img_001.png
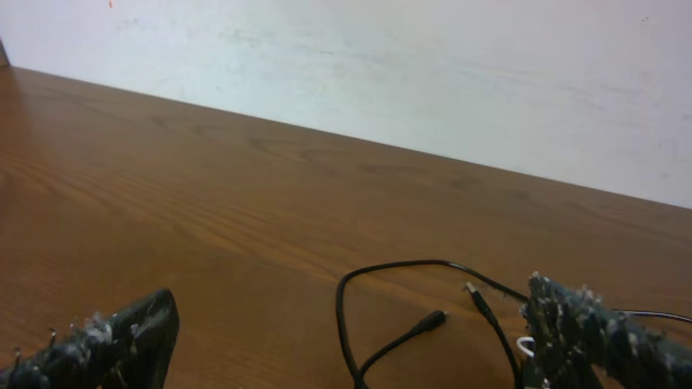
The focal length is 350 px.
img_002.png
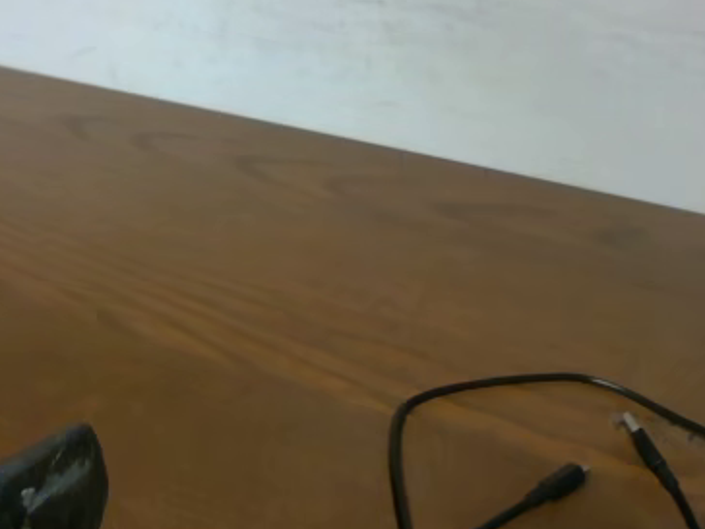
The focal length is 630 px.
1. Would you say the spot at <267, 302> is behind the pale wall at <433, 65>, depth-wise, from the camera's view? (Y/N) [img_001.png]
N
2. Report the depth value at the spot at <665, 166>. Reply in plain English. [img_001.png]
It's about 0.512 m away.
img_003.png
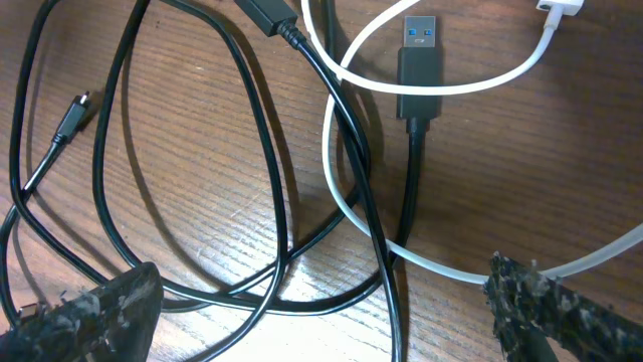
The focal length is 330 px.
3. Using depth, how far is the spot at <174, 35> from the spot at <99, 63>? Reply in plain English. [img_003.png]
Roughly 0.051 m in a straight line.
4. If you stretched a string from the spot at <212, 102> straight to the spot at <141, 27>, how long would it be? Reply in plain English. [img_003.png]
0.065 m
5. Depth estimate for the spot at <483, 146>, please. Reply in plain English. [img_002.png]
Close to 0.606 m.
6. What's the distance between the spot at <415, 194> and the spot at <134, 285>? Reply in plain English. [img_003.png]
Just about 0.100 m.
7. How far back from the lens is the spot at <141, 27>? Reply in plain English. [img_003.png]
Approximately 0.176 m.
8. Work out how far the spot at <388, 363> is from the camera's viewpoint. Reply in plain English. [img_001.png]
Its depth is about 0.267 m.
